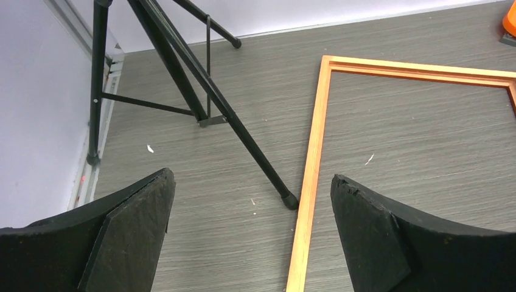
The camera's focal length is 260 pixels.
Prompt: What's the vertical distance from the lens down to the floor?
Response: The camera is at 362 mm.

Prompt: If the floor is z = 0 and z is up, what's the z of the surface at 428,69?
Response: It's 16 mm up.

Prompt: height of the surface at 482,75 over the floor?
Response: It's 15 mm up.

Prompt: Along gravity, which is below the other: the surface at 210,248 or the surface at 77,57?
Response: The surface at 210,248 is lower.

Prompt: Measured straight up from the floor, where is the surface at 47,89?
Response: It's 77 mm up.

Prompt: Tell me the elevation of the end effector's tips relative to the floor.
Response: I'd estimate 226 mm.

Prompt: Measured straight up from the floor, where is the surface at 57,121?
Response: It's 41 mm up.

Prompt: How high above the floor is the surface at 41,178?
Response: Its height is 33 mm.

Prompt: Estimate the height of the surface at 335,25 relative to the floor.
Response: Its height is 0 mm.

